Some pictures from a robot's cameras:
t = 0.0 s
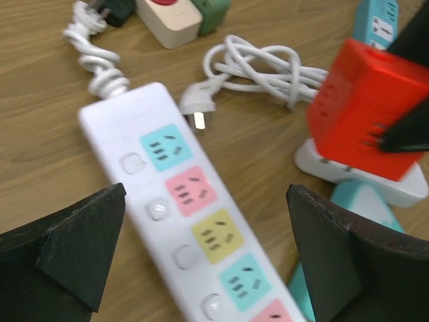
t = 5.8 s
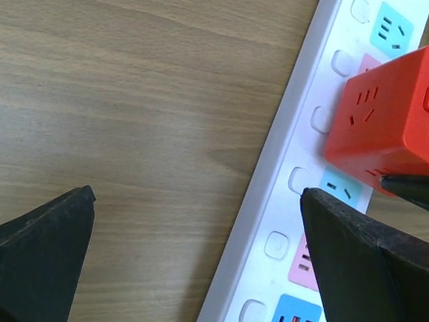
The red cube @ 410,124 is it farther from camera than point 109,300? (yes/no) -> No
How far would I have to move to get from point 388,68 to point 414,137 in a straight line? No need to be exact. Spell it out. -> Five centimetres
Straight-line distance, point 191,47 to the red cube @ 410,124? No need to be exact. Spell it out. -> Thirteen centimetres
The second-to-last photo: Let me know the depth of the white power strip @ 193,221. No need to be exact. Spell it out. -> Twenty-four centimetres
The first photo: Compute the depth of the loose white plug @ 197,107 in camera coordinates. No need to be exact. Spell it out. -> Twenty-seven centimetres
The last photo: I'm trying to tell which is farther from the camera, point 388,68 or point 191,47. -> Point 191,47
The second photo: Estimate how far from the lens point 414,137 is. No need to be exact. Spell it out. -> Seventeen centimetres
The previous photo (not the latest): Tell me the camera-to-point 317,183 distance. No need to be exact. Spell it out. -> Thirty-two centimetres
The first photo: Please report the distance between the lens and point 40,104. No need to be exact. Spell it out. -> Twenty-six centimetres
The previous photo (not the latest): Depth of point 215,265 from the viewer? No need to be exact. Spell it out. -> Twenty-three centimetres
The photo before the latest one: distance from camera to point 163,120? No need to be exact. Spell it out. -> Twenty-six centimetres
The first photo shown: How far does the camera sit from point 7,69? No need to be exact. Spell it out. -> Twenty-six centimetres
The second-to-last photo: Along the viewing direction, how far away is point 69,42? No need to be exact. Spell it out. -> Twenty-nine centimetres
